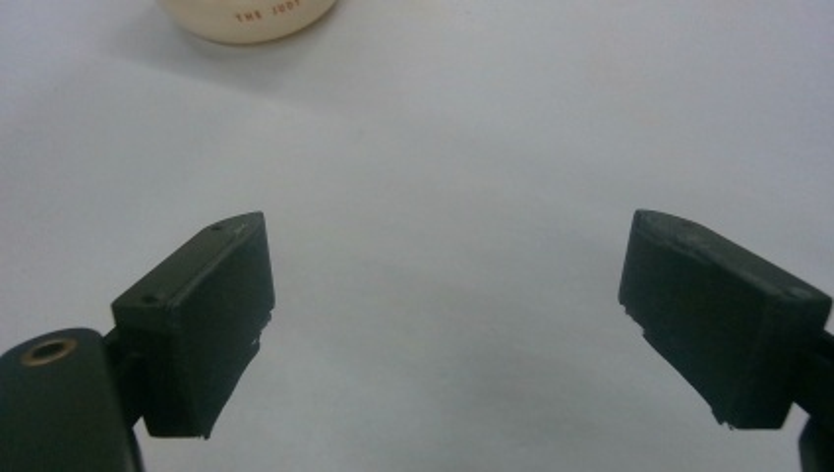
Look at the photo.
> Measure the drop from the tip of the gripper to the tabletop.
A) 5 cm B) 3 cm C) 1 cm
A
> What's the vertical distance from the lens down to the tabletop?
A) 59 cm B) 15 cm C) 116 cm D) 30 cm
B
